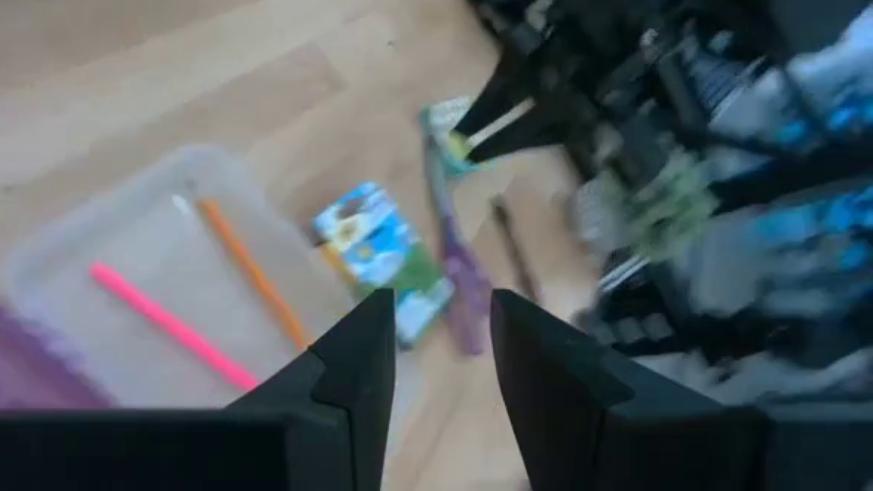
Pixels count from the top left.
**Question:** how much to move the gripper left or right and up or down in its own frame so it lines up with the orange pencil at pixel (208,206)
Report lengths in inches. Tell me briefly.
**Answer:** It's 5.3 in to the left and 1.4 in down.

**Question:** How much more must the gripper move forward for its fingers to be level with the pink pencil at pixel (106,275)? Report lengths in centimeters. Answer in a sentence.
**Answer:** The forward offset of the pink pencil at pixel (106,275) from the gripper's fingertips along the tool axis is 13.3 cm.

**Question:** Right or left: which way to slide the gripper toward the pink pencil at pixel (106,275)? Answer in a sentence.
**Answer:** To center on the pink pencil at pixel (106,275), the arm must translate left.

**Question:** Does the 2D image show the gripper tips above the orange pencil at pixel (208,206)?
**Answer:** No.

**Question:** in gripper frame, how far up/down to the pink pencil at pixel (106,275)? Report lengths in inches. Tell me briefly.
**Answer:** It's 2.1 in down in the gripper's frame.

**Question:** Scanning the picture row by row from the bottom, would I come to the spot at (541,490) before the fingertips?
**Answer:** Yes.

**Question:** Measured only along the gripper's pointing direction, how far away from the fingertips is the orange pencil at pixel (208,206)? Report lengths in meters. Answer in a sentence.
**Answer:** Ignoring sideways offset, the orange pencil at pixel (208,206) is ahead of the fingertips along the gripper's pointing direction by 0.198 m.

